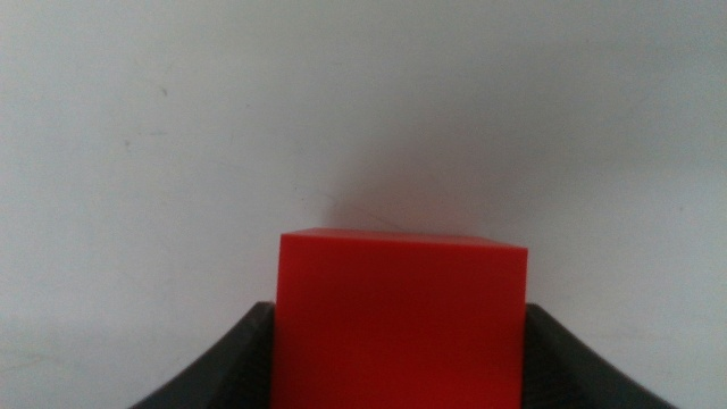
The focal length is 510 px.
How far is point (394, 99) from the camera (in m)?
0.16
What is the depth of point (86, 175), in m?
0.17
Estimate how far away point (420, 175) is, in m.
0.16
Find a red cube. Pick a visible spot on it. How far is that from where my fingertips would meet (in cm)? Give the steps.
Where the fingertips would meet: at (392, 340), depth ≈ 11.9 cm
Red cube: at (400, 308), depth ≈ 10.6 cm
Forward = object depth − fingertip depth = 10.6 − 11.9 = -1.3 cm
Right of the fingertips ≈ 0.1 cm
Down from the fingertips ≈ -1.0 cm
Straight-line distance = √(forward² + right² + down²) = √((-1.3)² + 0.1² + (-1.0)²) = 1.6 cm
